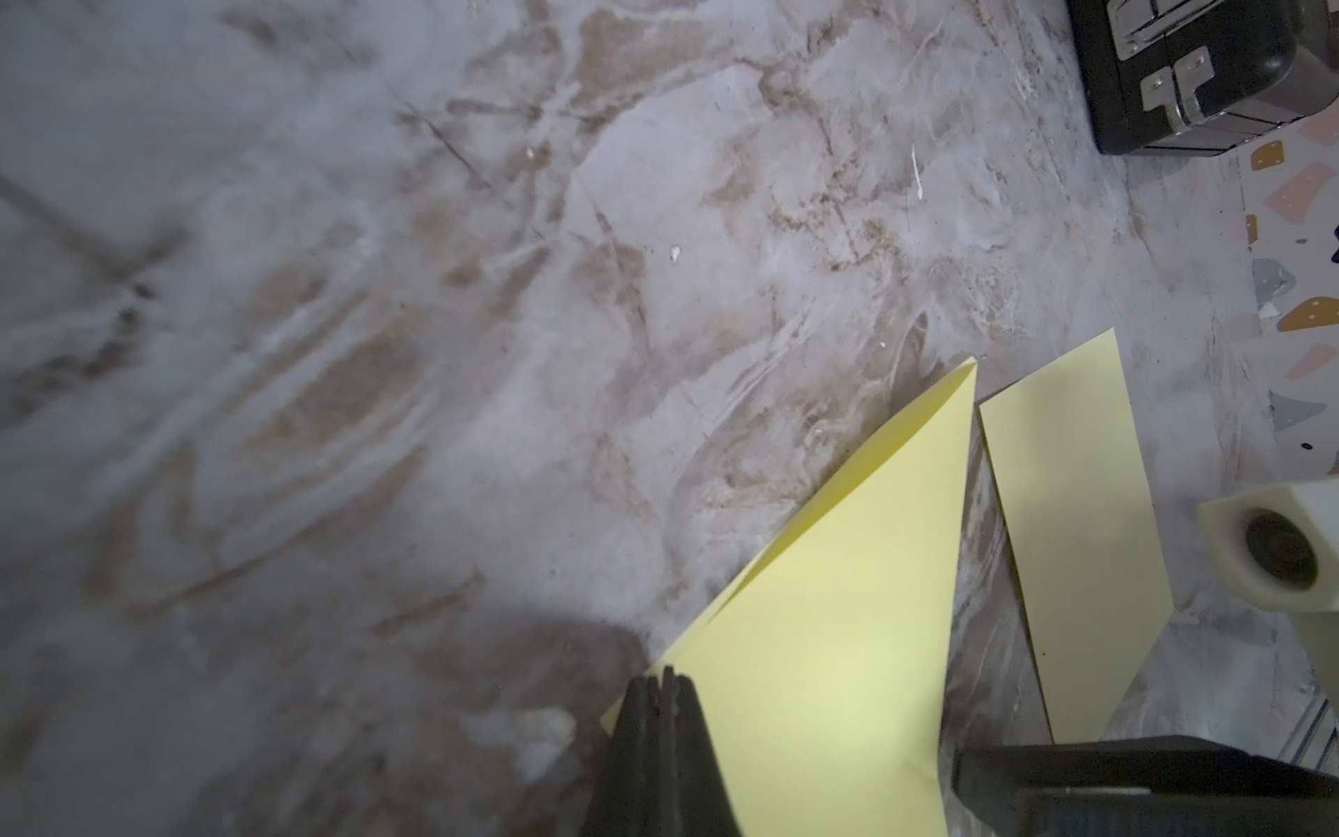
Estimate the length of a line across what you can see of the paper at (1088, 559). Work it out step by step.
Physical span ≈ 13.1 cm
Endpoints: (1045, 366), (1120, 700)
Span in pixels = √((1120 - 1045)² + (700 - 366)²) = 342 px
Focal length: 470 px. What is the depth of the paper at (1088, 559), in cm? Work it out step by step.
Distance from the camera = focal length × physical span / span in pixels = 470 × 13.1 / 342 = 18.0 cm
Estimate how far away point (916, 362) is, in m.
0.138
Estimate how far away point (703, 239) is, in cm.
10.4
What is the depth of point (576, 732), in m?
0.082
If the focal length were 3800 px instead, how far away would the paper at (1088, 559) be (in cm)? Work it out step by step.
Distance from the camera = focal length × physical span / span in pixels = 3800 × 13.1 / 342 = 145.6 cm
